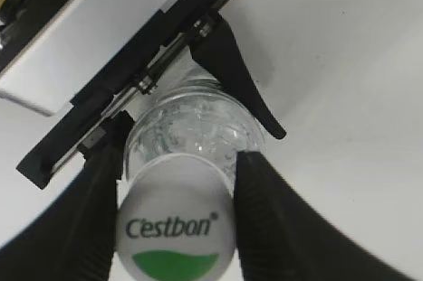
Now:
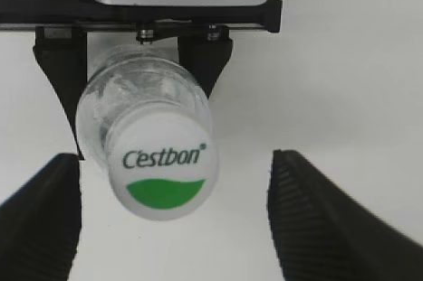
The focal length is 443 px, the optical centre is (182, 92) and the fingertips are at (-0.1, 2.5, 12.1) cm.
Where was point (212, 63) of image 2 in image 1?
[226, 53]
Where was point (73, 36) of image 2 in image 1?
[107, 129]
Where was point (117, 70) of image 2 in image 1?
[133, 140]
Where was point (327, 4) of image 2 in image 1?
out of view
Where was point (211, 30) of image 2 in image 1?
[198, 27]
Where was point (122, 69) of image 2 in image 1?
[136, 136]
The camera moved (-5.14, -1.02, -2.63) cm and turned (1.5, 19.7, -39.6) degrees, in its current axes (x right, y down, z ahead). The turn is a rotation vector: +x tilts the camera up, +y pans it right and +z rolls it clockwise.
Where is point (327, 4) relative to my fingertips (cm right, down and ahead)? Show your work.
In image 1: out of view, so can't triangulate
Depth by eye: about 33.8 cm
Right of the camera = (x - centre x) * depth / focal length = (327 - 182) * 33.8 / 443 = 11.1 cm
Down from the camera = (y - centre y) * depth / focal length = (4 - 92) * 33.8 / 443 = -6.7 cm
Offset = (right, down, depth) - fingertips = (11.1, -6.7, 33.8) - (-0.1, 2.5, 12.1) = (11.2, -9.2, 21.7) cm
Would closing now pinch that exact spot? no
